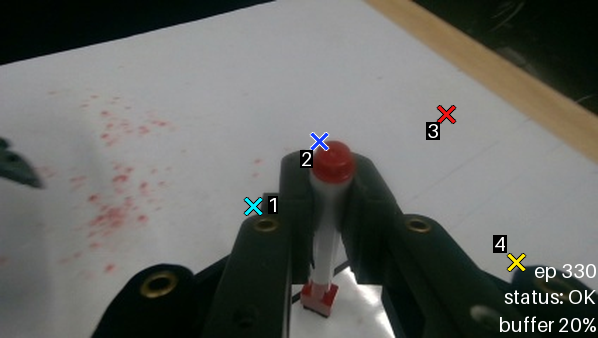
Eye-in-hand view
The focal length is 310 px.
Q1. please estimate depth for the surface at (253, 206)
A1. about 20.0 cm

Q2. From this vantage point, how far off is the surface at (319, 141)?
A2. about 23.8 cm

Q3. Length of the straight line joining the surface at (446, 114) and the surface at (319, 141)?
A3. about 12.0 cm

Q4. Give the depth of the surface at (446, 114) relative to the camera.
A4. about 26.8 cm

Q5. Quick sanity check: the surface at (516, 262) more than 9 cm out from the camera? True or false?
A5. true

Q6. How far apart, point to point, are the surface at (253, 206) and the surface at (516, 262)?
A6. about 17.1 cm

